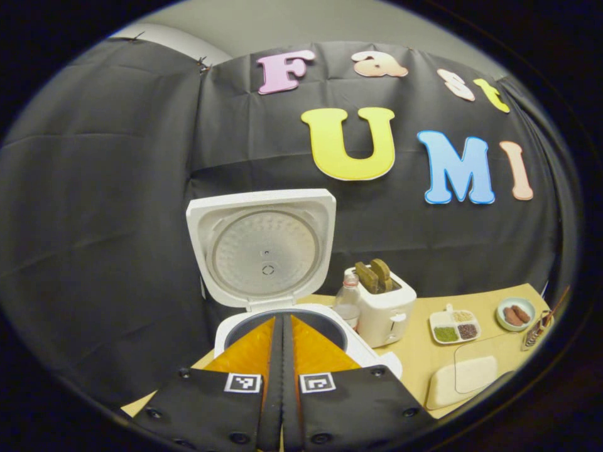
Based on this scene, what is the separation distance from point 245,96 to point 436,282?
125.0 centimetres

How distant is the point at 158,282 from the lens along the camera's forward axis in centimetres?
58.5

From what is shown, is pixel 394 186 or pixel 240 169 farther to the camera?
pixel 240 169

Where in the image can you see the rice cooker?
(322, 326)

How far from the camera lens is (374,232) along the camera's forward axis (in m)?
0.688

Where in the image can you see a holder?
[536,326]

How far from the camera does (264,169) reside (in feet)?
2.407

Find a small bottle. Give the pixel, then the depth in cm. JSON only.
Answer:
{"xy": [348, 301], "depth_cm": 41.7}

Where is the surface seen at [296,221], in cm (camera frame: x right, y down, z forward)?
(-0.9, -0.8, 35.8)

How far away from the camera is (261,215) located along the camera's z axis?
1.105 feet

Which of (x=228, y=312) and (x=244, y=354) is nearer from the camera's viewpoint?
(x=244, y=354)

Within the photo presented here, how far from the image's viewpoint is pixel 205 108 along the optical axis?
0.780m

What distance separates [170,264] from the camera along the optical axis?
0.654 meters

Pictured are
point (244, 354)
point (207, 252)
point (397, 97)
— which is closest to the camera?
point (244, 354)

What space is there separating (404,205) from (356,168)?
230 mm

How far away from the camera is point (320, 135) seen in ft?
2.219

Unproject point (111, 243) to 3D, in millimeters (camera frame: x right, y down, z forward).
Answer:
(-599, 63, 420)

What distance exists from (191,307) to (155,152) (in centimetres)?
76.9

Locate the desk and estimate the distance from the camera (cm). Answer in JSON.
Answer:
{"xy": [420, 351], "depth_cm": 34.3}

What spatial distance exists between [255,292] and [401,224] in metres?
0.557

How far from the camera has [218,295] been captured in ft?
1.154

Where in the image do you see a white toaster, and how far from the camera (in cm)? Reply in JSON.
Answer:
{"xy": [382, 307], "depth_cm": 37.5}
